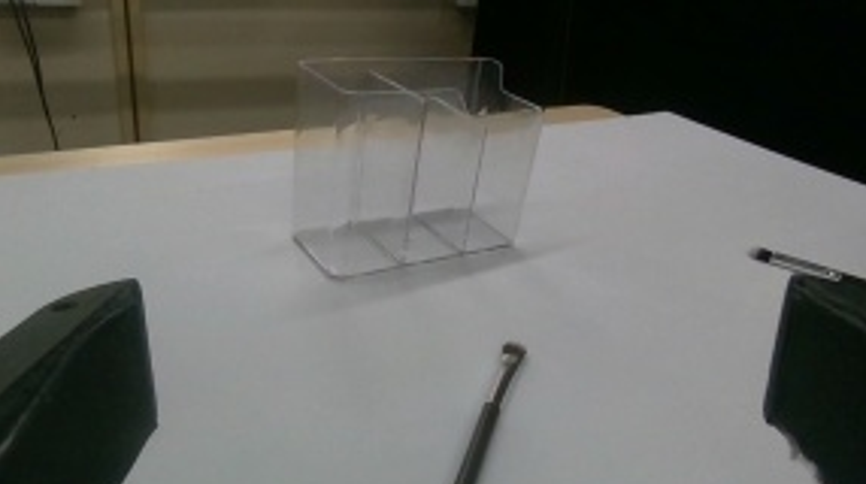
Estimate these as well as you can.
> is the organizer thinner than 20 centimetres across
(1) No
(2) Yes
(2) Yes
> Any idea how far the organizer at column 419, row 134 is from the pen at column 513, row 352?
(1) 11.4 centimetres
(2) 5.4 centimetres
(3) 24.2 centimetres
(1) 11.4 centimetres
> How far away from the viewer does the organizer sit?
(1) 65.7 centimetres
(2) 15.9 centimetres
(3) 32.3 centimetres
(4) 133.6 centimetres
(3) 32.3 centimetres
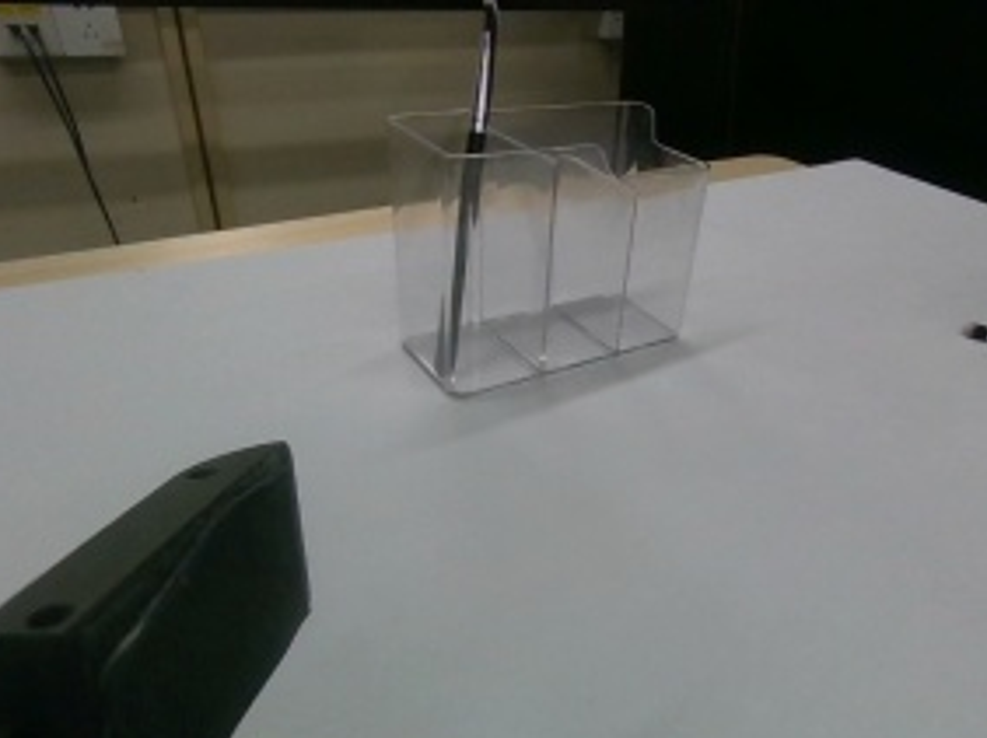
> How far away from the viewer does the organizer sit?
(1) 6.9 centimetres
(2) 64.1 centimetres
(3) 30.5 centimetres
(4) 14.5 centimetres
(3) 30.5 centimetres
